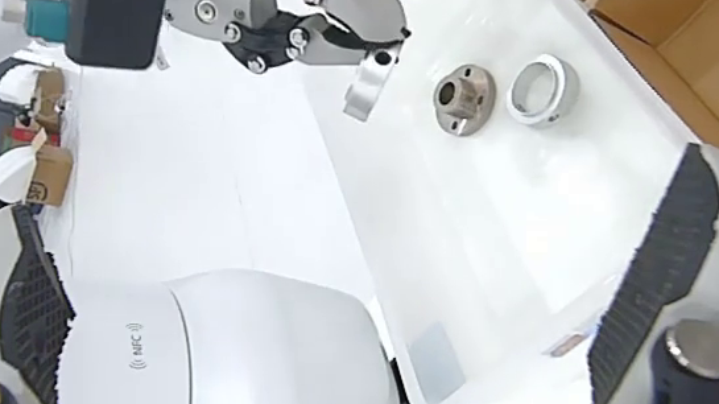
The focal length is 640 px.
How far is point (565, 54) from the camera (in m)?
0.428
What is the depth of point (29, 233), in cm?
10.9
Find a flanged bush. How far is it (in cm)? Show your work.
Position in the image: (465, 101)
Edge pixels: (464, 65), (464, 135)
Size in the image = 135 - 65 = 70 px
Real size ≈ 5.3 cm
Distance from the camera = focal length * real size / size in the image = 640 * 5.3 / 70 = 48.5 cm
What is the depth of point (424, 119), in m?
0.538
